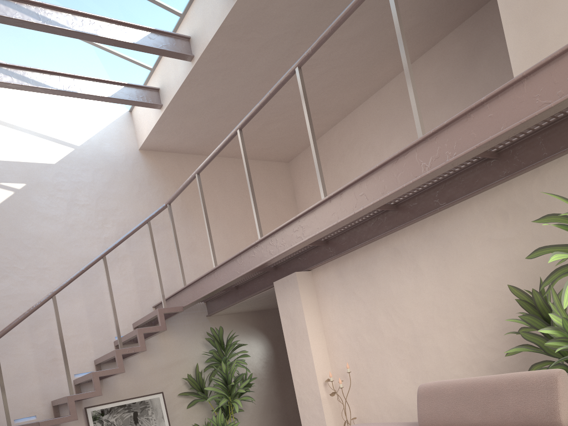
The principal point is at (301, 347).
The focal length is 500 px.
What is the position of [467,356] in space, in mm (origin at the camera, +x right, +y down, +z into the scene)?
(1160, 67, 3496)

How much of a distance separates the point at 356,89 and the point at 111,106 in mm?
3056

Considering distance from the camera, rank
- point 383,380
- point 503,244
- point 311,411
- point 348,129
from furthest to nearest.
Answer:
point 348,129
point 311,411
point 383,380
point 503,244

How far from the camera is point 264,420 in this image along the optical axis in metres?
6.90

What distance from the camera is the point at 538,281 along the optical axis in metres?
3.02

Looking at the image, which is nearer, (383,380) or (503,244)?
(503,244)

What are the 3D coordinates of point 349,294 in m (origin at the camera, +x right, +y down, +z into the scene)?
(0.42, -0.46, 4.39)

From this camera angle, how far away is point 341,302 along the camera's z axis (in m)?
4.48

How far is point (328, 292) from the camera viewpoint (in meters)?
4.61

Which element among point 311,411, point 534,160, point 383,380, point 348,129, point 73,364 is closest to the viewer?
point 534,160

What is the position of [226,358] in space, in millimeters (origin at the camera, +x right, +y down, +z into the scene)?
(-913, 137, 6119)

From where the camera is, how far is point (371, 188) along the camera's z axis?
3.04 m

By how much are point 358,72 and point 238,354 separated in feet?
12.1

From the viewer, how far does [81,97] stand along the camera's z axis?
17.1 ft

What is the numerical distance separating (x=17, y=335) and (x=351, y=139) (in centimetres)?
469

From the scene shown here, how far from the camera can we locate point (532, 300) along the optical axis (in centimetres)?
269

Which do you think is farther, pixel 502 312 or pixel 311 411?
pixel 311 411

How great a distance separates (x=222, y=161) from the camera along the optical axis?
7.10m

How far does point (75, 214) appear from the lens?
5858 mm

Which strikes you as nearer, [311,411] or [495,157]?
[495,157]

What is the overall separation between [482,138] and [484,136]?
14mm

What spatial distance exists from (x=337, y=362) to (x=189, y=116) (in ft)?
11.4

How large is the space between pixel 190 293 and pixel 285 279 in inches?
45.5
